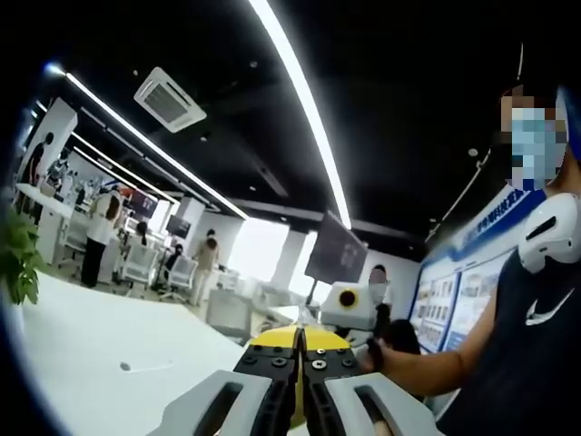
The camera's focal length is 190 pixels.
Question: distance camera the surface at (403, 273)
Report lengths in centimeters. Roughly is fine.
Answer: Approx. 407 centimeters

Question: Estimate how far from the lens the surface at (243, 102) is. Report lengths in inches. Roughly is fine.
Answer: Approx. 66 inches

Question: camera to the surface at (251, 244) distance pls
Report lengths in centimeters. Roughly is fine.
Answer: Approx. 572 centimeters

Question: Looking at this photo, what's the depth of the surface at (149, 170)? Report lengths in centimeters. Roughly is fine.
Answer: Approx. 449 centimeters

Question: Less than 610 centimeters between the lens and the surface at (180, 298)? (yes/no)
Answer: Yes

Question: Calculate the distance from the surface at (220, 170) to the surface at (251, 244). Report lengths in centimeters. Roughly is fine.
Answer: Approx. 269 centimeters

